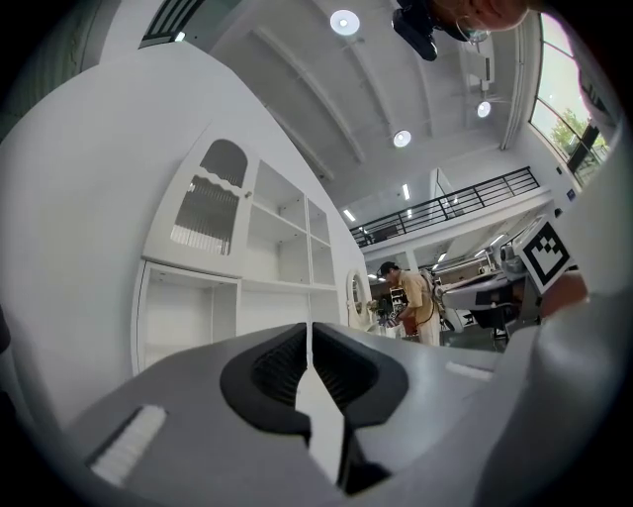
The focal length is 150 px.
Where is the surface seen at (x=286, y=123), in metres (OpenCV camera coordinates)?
(-0.815, -4.099, 3.904)

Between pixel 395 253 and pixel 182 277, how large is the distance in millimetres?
4871

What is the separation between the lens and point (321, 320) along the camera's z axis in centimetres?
99.9

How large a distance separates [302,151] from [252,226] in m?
5.446

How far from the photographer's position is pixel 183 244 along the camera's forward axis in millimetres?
332

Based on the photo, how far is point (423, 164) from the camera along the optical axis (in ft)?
15.591

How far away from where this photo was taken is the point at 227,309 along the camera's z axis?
0.454m

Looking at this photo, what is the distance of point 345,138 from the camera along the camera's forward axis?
4486mm

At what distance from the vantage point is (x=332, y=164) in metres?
5.498

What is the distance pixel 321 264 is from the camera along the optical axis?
1.102 metres

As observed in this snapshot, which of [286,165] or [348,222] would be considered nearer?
[286,165]

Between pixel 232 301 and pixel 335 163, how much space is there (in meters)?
6.328

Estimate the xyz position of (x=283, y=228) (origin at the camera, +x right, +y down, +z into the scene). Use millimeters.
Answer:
(-155, -123, 798)

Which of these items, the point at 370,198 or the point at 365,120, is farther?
the point at 370,198

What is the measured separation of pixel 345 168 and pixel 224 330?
6597 millimetres

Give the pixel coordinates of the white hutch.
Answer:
(247,266)

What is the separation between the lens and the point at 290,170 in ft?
4.803

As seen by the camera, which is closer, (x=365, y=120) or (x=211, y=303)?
(x=211, y=303)
